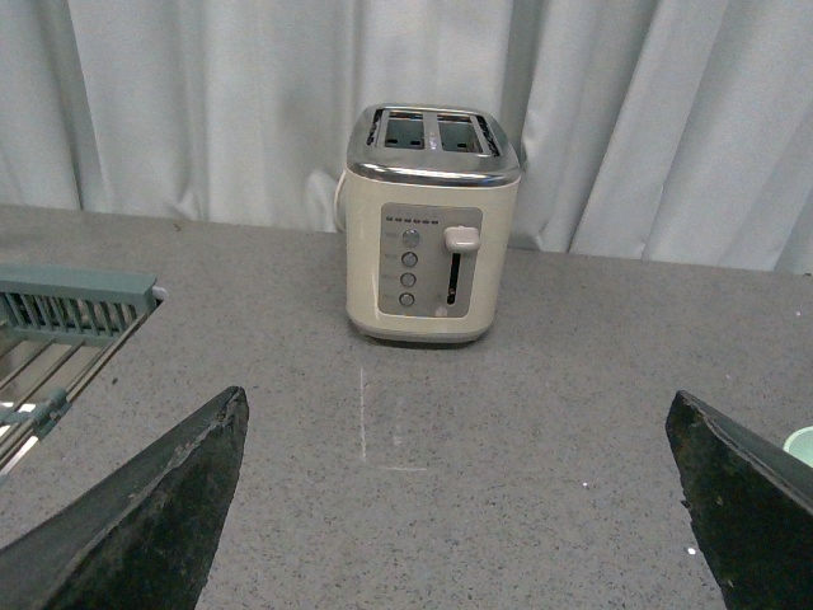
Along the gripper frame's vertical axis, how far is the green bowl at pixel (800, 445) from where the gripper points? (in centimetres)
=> Down by 19.6 cm
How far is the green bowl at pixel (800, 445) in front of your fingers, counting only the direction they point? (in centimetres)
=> 18.5 cm
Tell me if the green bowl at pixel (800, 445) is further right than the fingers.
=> Yes
